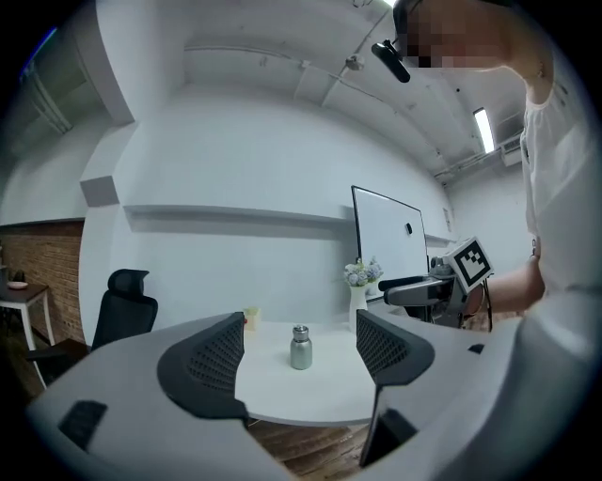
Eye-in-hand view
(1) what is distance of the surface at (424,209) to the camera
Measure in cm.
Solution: 194.9
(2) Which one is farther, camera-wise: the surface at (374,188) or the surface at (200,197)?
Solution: surface at (374,188)
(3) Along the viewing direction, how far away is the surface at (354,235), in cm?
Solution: 139.5
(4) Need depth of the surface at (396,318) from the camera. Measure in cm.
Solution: 6.4
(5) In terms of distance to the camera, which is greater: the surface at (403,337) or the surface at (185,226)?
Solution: surface at (185,226)
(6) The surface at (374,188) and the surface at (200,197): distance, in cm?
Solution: 166.3
